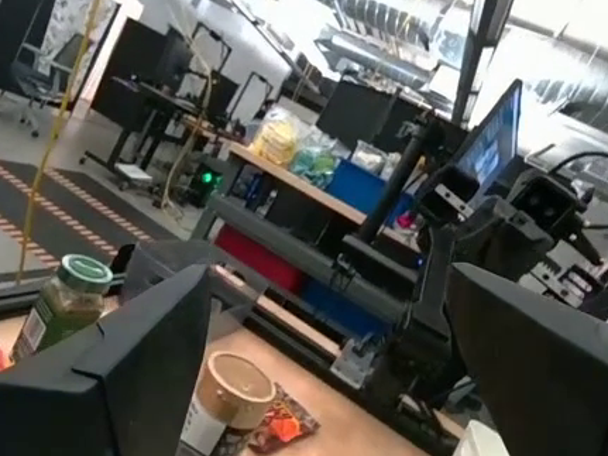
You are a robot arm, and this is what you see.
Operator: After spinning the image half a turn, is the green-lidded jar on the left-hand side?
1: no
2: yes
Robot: 1
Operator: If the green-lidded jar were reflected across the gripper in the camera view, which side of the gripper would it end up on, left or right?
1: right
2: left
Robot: 1
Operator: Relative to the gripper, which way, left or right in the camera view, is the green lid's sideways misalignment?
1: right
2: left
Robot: 2
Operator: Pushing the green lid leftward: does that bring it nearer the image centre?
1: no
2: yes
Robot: 1
